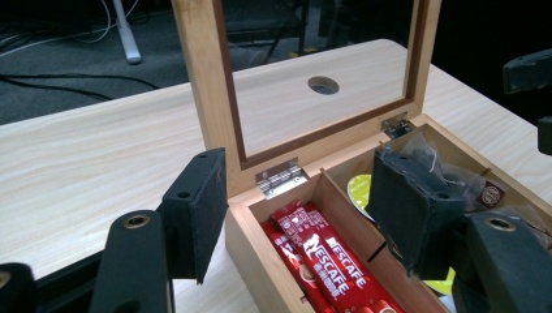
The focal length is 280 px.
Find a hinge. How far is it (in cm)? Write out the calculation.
Pixel: (283, 178)
Edges: (276, 167), (286, 190)
Apparent size = sqrt((286 - 276)^2 + (190 - 167)^2) = 25 px
True size ≈ 1.9 cm
Depth = focal length * true size / apparent size = 280 * 1.9 / 25 = 21.3 cm
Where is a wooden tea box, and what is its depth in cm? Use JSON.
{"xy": [370, 73], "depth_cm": 25.4}
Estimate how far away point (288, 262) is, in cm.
20.1
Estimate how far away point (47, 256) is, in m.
0.225
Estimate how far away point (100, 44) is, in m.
1.572
